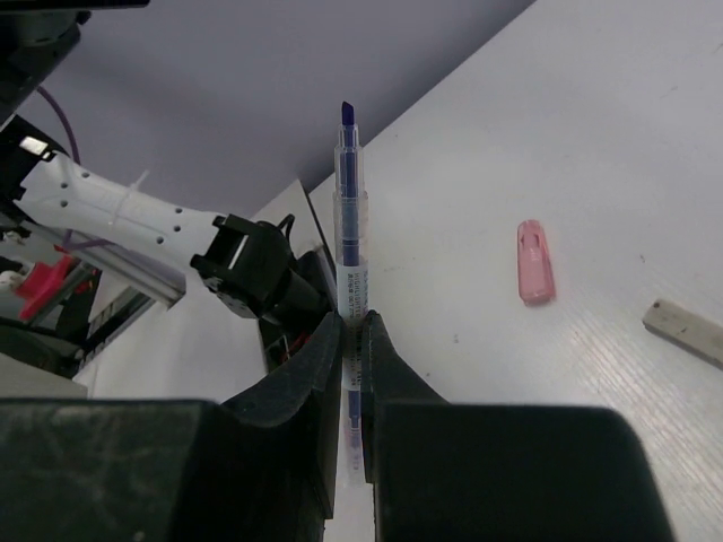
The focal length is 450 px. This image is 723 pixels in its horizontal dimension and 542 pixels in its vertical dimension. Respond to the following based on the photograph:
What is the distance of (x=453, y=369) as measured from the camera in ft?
1.241

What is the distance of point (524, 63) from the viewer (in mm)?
559

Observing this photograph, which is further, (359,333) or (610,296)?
(610,296)

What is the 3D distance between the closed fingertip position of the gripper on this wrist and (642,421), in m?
0.232

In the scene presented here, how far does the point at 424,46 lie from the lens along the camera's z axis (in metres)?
0.669

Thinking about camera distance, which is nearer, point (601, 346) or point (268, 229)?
point (601, 346)

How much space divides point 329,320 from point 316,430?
7.0cm

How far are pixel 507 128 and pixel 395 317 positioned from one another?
25.7 centimetres

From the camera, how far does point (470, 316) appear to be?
399mm

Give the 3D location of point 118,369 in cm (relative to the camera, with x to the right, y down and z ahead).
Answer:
(-43.7, 17.6, 75.8)

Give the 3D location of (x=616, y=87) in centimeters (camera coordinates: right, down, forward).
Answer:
(24.9, -18.3, 44.5)

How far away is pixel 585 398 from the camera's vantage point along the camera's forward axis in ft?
0.999

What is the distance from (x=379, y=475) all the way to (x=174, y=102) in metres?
0.693

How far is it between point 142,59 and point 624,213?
0.595 m

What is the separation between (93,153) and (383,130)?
1.376 feet

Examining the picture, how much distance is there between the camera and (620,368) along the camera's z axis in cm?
30.2

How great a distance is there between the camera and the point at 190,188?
0.698 m

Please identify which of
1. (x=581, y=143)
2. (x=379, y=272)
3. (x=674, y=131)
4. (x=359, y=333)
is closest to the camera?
(x=359, y=333)

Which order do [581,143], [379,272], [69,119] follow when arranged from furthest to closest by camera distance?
[69,119] → [379,272] → [581,143]

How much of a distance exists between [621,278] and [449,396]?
16.4 cm

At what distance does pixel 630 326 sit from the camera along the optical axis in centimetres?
31.3

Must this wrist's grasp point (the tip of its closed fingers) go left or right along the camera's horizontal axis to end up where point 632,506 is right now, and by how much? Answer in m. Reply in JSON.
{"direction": "right", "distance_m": 0.023}

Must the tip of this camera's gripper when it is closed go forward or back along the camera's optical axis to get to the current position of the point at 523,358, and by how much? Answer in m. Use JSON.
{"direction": "forward", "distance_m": 0.199}

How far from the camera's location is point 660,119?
15.53 inches

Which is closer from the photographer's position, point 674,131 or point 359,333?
point 359,333

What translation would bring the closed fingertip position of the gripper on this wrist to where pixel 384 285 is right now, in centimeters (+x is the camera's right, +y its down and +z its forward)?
(2.0, 0.0, 33.9)

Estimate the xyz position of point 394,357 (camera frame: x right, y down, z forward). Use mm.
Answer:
(5, 21, 103)
